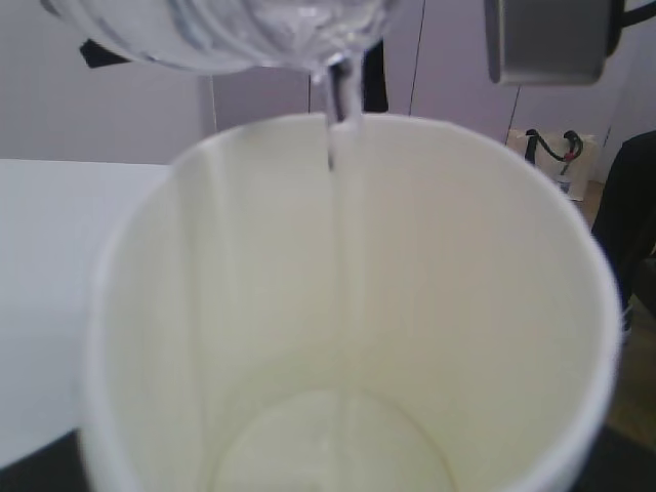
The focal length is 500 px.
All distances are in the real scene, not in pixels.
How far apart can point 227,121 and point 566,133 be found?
136.8 centimetres

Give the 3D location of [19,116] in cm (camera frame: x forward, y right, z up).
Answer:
(80.2, -48.5, 17.8)

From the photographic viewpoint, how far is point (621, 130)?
81.95 inches

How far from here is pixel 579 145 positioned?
6.745 ft

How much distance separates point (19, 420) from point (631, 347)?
153.1 cm

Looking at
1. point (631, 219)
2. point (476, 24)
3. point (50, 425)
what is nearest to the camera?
point (50, 425)

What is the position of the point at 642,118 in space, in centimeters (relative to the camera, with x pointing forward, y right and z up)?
(206.0, 127.1, 44.9)

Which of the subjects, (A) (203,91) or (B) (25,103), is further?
(A) (203,91)

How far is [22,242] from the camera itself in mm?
365

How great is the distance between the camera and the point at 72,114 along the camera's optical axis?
0.952 metres

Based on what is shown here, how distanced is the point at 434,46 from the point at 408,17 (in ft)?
0.452

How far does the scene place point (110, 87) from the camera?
109.2 cm

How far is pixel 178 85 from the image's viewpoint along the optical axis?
5.031 feet

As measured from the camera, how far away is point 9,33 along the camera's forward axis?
75.6 centimetres

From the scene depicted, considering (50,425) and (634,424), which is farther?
(634,424)

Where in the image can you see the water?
(342,97)

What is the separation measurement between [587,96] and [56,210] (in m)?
2.072

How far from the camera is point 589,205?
210.8cm
